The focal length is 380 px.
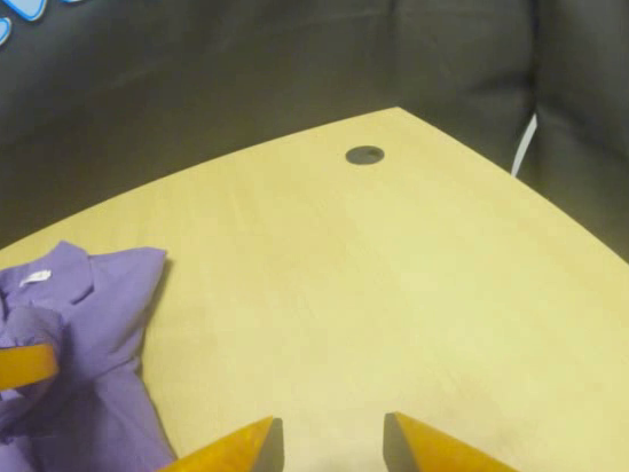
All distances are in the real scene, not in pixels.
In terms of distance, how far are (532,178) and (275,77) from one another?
52.3cm

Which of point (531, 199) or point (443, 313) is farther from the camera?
point (531, 199)

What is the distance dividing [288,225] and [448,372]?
0.839 ft

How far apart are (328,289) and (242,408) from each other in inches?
5.56

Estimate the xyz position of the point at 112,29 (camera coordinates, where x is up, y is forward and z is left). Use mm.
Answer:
(338, 387, 289)

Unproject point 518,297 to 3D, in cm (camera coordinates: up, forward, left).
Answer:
(-5.8, 27.6, -17.4)

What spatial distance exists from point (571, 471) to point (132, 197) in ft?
2.21

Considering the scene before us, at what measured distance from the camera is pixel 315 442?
20.9 cm

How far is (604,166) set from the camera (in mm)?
455

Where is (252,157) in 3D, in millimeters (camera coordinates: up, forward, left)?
(144, 577, 100)

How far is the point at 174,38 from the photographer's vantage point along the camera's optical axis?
437mm

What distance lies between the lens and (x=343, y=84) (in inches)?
23.16

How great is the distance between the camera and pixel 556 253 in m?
0.30

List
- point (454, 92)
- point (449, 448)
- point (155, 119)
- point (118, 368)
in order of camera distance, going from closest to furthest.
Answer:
1. point (449, 448)
2. point (118, 368)
3. point (155, 119)
4. point (454, 92)

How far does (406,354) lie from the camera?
0.26 metres

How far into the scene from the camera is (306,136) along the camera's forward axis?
1.982 feet

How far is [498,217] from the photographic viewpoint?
0.36 meters

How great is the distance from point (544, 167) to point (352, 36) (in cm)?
43.6

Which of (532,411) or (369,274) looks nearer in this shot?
(532,411)

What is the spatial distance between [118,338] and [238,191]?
0.924ft

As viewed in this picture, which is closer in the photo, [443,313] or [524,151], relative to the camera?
[443,313]

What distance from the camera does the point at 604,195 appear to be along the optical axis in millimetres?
473

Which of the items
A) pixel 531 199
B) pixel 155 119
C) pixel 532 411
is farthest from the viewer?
pixel 155 119
